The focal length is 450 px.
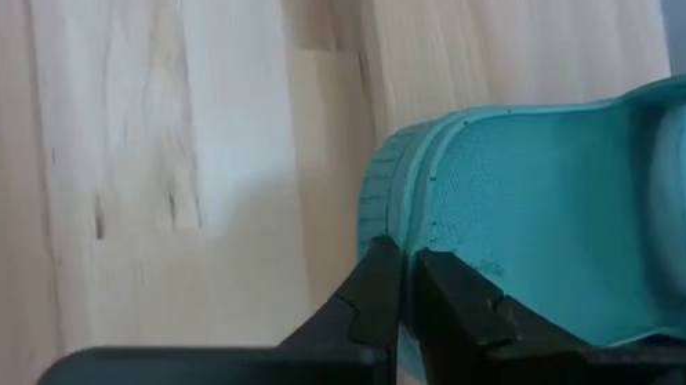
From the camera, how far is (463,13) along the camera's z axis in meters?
0.20

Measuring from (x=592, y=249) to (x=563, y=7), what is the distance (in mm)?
133

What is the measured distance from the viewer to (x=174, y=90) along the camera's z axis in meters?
0.19

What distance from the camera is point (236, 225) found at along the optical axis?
19.8cm

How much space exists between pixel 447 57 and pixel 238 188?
0.356ft

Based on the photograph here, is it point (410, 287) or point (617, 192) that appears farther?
point (617, 192)

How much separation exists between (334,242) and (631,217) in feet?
0.42

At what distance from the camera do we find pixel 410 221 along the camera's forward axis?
0.347ft

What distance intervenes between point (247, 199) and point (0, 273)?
0.301 feet

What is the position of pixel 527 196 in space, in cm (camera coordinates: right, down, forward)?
(6.3, 0.1, 15.0)

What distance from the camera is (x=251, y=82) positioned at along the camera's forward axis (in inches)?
8.02

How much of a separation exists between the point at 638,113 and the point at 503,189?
8.1cm

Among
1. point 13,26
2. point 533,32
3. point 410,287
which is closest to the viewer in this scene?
point 410,287

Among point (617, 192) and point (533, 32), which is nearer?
point (617, 192)

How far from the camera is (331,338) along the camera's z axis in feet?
0.20

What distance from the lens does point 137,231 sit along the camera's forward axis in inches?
7.17

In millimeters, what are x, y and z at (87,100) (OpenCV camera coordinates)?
(-100, -36, 177)

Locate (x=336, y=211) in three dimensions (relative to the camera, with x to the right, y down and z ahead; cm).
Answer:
(-0.3, 0.9, 21.7)

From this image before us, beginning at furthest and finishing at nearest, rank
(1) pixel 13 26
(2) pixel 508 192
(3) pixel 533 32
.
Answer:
(3) pixel 533 32, (1) pixel 13 26, (2) pixel 508 192

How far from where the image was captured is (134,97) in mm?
184

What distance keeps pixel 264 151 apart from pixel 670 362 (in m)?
0.18

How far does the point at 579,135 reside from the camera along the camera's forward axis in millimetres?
162

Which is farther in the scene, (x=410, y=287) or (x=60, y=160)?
(x=60, y=160)
